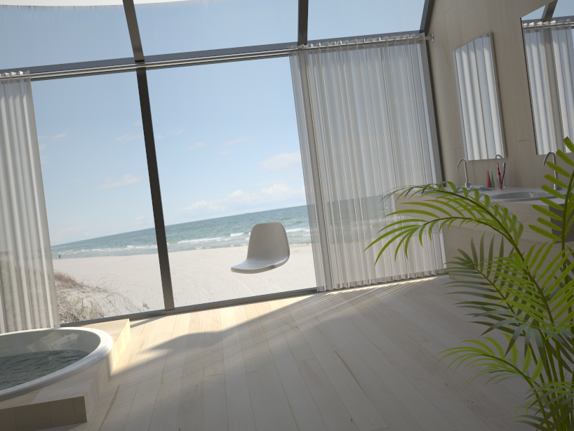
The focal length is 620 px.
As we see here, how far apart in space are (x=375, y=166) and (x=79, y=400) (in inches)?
122

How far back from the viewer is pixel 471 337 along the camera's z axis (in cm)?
360

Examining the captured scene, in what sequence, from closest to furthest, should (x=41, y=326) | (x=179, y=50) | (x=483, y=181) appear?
(x=483, y=181) → (x=41, y=326) → (x=179, y=50)

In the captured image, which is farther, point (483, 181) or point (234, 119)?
point (234, 119)

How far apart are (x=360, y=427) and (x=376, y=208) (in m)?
2.84

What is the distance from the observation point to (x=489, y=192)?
4.00 metres

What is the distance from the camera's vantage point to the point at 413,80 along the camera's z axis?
524cm

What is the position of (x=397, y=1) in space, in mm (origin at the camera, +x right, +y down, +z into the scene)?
(2701, -5214, 14841)

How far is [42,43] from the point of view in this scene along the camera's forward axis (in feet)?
46.4

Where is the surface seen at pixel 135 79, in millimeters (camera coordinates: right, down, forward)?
(-3684, -3304, 14935)

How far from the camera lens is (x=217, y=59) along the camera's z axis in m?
5.02

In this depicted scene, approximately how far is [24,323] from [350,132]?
3.03 meters

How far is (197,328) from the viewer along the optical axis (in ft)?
15.1

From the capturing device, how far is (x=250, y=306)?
5.16 m

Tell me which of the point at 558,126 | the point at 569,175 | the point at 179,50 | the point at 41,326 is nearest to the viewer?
the point at 569,175

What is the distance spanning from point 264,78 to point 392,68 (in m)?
10.4

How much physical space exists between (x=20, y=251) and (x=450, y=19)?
12.7 ft

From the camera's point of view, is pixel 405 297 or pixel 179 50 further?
pixel 179 50

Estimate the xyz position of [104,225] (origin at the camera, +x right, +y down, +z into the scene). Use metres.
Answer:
(-4.33, 0.24, 14.85)

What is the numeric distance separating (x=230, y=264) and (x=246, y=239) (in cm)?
73

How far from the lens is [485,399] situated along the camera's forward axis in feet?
8.94

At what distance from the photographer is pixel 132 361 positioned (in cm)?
398
